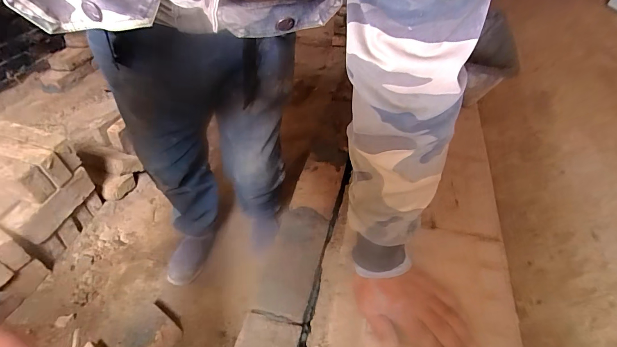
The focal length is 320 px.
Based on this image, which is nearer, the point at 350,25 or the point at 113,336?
the point at 350,25

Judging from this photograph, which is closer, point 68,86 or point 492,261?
point 492,261

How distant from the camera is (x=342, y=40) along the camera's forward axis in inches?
93.98

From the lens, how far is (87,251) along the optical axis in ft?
3.557

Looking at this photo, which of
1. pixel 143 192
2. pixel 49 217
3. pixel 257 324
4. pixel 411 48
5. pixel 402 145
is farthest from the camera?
pixel 143 192

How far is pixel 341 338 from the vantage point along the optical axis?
1.444 ft

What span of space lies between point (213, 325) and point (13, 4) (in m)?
0.878

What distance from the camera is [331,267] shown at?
584 millimetres

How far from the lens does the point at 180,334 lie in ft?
2.911

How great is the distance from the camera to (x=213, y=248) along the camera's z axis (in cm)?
109.6

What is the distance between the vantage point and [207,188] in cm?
94.9

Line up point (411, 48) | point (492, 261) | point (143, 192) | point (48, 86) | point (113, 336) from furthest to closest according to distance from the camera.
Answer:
point (48, 86), point (143, 192), point (113, 336), point (492, 261), point (411, 48)

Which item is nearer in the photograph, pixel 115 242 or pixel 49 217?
pixel 49 217

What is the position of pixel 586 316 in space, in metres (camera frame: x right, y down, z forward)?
(0.910, 0.470, 1.062)

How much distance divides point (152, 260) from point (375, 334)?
2.961 feet

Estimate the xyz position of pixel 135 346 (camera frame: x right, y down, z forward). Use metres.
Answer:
(-0.437, 0.438, 0.821)

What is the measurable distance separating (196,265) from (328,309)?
24.18 inches

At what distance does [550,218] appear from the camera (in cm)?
134.5

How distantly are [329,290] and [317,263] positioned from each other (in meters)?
0.143

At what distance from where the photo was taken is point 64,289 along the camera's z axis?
0.983m

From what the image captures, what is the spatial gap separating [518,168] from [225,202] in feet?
4.514

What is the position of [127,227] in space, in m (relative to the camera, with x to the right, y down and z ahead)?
(-0.664, 0.199, 1.189)

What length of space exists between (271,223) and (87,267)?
0.601 metres
